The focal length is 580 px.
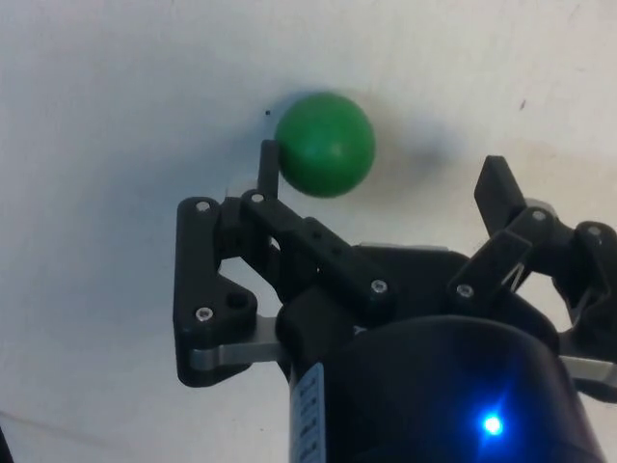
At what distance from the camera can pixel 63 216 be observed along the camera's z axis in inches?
12.19

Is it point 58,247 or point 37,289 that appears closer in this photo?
point 58,247

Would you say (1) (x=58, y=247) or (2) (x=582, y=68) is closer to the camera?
(2) (x=582, y=68)

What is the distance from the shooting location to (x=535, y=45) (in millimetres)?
244

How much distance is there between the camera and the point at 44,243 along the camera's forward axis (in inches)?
12.73

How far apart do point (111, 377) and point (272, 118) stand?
9.48 inches

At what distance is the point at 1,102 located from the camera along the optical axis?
0.264 m

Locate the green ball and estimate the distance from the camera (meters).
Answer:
[326,144], 0.230 meters

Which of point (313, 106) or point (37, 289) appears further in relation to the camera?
point (37, 289)

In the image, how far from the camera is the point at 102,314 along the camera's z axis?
36.5 cm

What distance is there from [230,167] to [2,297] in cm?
17.5

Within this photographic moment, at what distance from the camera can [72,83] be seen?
257 millimetres

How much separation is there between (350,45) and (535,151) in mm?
104

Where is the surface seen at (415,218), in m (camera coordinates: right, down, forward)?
(0.055, -0.012, 0.309)

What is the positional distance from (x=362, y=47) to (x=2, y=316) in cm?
27.6

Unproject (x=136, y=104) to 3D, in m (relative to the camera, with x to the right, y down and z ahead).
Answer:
(-0.078, -0.062, 0.264)

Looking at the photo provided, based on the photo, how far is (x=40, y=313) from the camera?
1.197ft

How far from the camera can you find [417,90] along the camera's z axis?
0.847 feet
